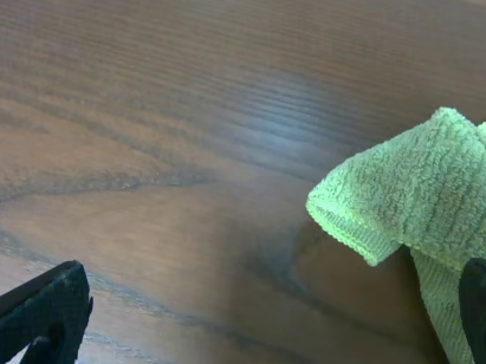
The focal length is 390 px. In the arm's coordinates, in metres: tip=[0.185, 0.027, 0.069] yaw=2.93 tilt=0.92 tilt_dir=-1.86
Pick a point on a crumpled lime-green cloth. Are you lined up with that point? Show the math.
Crumpled lime-green cloth: pixel (485, 199)
Going straight down, the gripper lands at: (249, 316)
Offset right in the picture: about 0.072 m
Offset up in the picture: about 0.032 m
Picture right, in the arm's axes = (cos(yaw), sin(yaw)) = (cos(2.93), sin(2.93)) = (-0.978, 0.210)
Picture up, in the arm's axes = (-sin(yaw), cos(yaw)) = (-0.210, -0.978)
Move = offset right * picture right + offset up * picture up = 0.072 * (-0.978, 0.210) + 0.032 * (-0.210, -0.978) = (-0.077, -0.016) m
Goal = tip + move = (0.185, 0.027) + (-0.077, -0.016) = (0.108, 0.011) m
Length of the move = sqrt((-0.077)^2 + (-0.016)^2) = 0.079 m
Lined up (within 0.02 m)? 0.079 >= 0.02, so no
